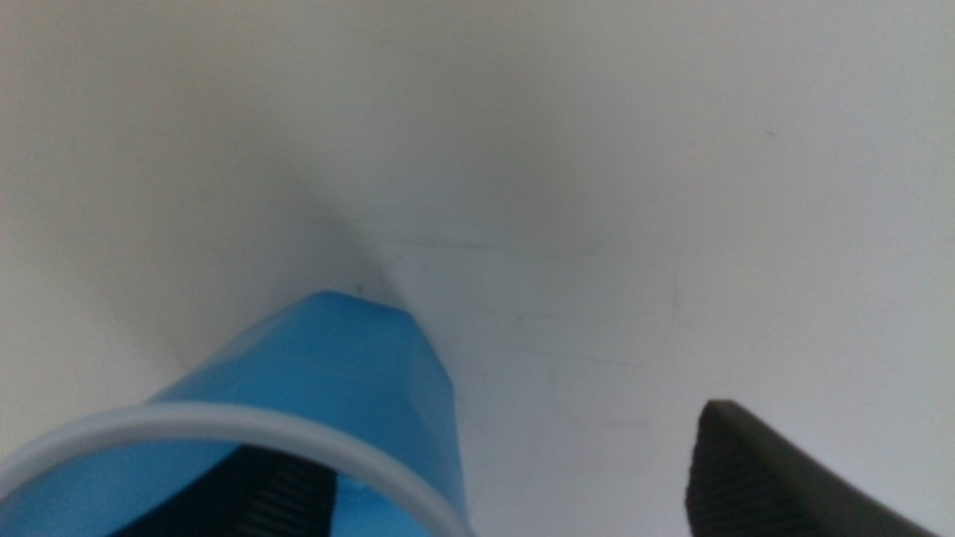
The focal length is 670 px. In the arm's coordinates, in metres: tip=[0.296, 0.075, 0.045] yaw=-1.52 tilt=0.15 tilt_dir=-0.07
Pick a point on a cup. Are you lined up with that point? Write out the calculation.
Cup: pixel (312, 403)
Going straight down, the gripper lands at: (501, 398)
Offset right in the picture ≈ -0.032 m
Offset up in the picture ≈ 0.013 m
Picture right, in the arm's axes = (cos(yaw), sin(yaw)) = (cos(-1.52), sin(-1.52)) = (0.051, -0.999)
Picture up, in the arm's axes = (-sin(yaw), cos(yaw)) = (0.999, 0.051)
Move = offset right × picture right + offset up × picture up = -0.032 × (0.051, -0.999) + 0.013 × (0.999, 0.051) = (0.011, 0.033) m
New position = tip + move = (0.296, 0.075) + (0.011, 0.033) = (0.307, 0.108) m
Distance to move = √(0.011² + 0.033²) = 0.035 m
Lined up (within 0.02 m)? 0.035 ≥ 0.02, so no
